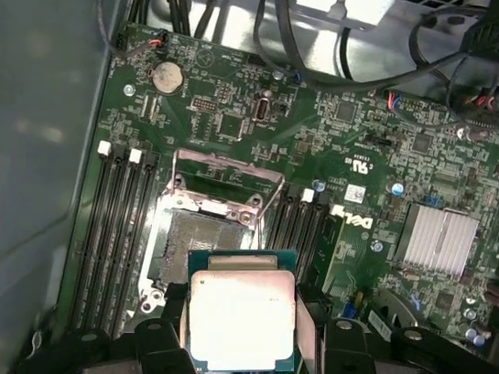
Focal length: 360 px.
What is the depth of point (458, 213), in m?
0.253
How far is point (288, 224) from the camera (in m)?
0.256
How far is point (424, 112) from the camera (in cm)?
25.3
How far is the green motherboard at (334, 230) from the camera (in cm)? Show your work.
True span ≈ 30.6 cm
Opposite edges: (85, 178), (497, 265)
Span in pixels = √((497 − 85)² + (265 − 178)²) = 421 px
Distance = focal length × true span ÷ span in pixels = 360 × 30.6 ÷ 421 = 26.2 cm
